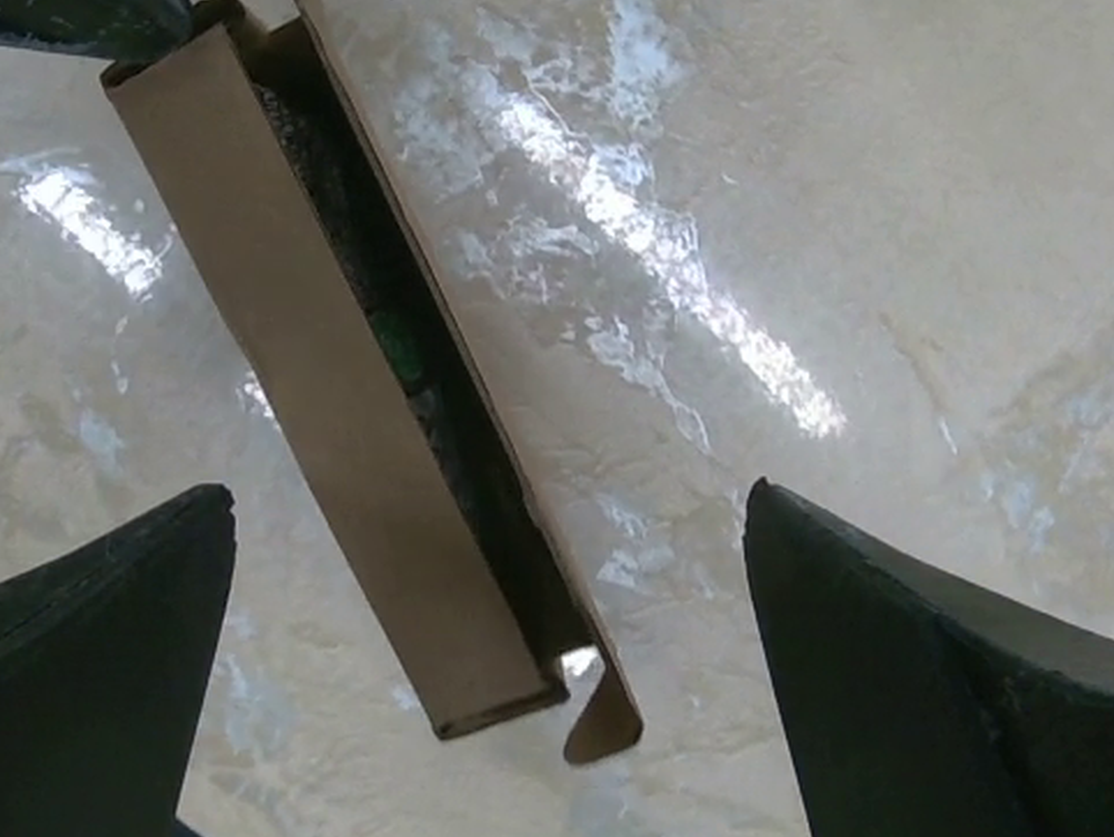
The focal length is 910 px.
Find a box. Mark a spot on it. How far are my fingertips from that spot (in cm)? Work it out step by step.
Where the fingertips would meet: pixel (485, 503), depth ≈ 14.9 cm
Box: pixel (458, 563), depth ≈ 15.9 cm
Forward = object depth - fingertip depth = 15.9 - 14.9 = 1.0 cm
Right of the fingertips ≈ -0.5 cm
Down from the fingertips ≈ 1.2 cm
Total distance = sqrt(forward^2 + right^2 + down^2) = sqrt(1.0^2 + (-0.5)^2 + 1.2^2) = 1.6 cm
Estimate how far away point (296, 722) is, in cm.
25.4
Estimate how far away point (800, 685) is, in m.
0.121
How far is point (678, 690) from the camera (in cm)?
25.7
